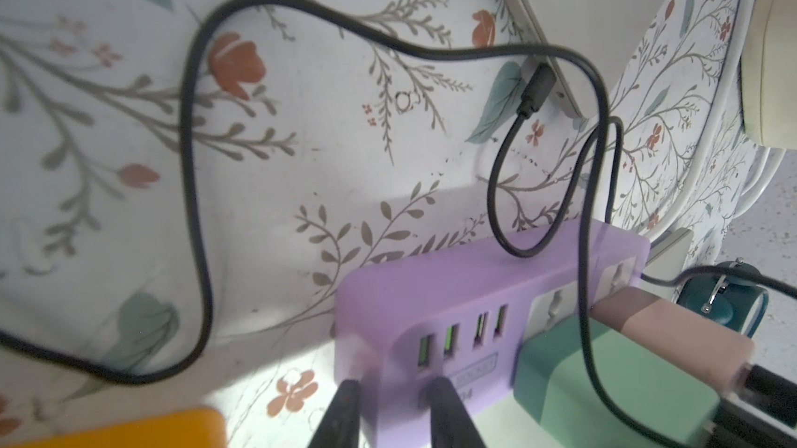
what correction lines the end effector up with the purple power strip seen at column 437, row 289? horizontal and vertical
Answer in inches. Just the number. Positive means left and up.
[-0.4, 1.0]

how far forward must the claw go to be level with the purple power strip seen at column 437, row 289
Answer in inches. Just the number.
0.6

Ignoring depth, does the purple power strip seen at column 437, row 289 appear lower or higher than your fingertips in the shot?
higher

